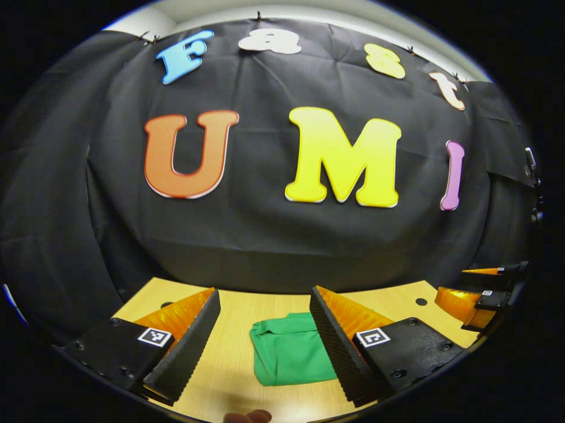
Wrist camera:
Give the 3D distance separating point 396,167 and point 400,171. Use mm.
19
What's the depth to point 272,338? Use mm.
348
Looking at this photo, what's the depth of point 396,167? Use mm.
477
